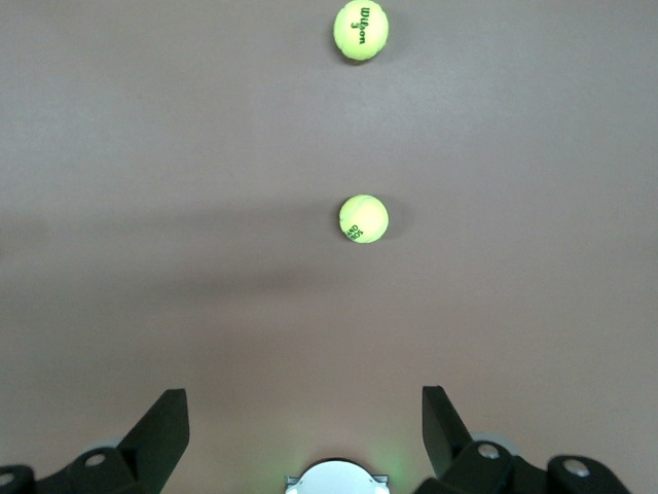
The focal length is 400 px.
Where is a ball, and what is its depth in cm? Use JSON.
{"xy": [362, 23], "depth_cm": 47.2}
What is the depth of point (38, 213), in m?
0.607
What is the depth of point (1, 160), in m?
0.587
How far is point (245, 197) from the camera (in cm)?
59.3
